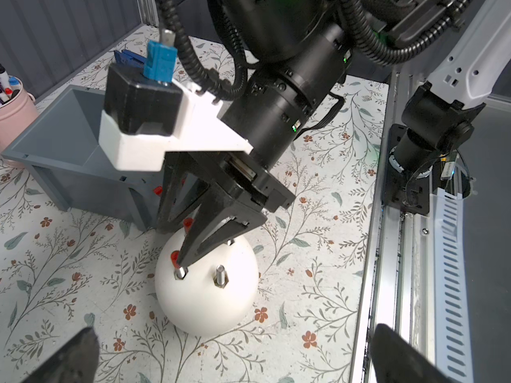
### Is the gripper currently to the right of the grey bin at pixel (57, 147), so that it must move left?
yes

### Along the direction of approach, how far does the bare screw at pixel (220, 278) lie ahead of the tips?
12.9 centimeters more.

### In which direction and by how much should the end effector translate sideways to align with the bare screw at pixel (220, 278)?
Roughly 0.9 centimeters left.

